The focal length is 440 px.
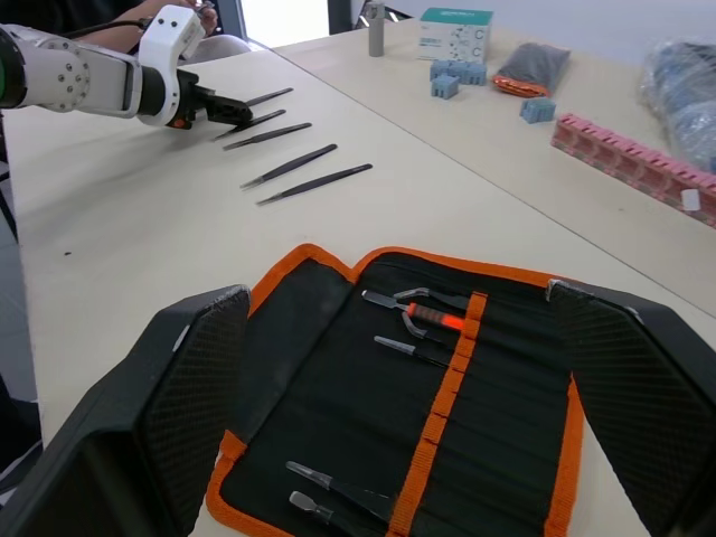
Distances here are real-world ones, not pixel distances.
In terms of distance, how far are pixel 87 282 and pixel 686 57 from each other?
629 mm

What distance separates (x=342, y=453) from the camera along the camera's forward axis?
0.733 ft

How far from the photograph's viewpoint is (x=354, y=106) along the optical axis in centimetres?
53.4

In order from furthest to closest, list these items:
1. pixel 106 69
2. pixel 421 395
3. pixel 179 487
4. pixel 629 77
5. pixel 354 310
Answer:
pixel 629 77, pixel 106 69, pixel 354 310, pixel 421 395, pixel 179 487

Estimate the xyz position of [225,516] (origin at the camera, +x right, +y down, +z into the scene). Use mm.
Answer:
(-61, 116, 201)

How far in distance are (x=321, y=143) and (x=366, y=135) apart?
50 mm

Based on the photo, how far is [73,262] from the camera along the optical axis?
1.126ft

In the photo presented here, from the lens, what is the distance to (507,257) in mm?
322

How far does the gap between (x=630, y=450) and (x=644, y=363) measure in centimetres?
1.7

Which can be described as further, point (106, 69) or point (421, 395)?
point (106, 69)

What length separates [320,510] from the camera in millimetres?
202

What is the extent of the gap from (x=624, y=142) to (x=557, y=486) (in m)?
0.327

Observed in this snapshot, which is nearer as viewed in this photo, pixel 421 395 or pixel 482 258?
pixel 421 395

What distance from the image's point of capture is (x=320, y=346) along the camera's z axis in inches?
10.76

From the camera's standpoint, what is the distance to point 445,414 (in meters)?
0.235

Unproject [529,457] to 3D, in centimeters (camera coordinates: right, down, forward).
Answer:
(8.5, 9.5, 21.6)

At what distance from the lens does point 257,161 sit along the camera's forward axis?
1.455 feet

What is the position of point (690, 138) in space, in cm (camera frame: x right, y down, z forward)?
(30.5, -11.7, 39.9)

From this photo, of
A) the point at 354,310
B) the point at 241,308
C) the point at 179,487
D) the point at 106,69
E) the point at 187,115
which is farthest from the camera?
the point at 187,115

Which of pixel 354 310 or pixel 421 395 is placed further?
pixel 354 310

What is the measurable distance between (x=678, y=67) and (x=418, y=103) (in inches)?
11.08

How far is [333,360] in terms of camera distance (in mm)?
265

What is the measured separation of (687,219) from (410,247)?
0.234 meters
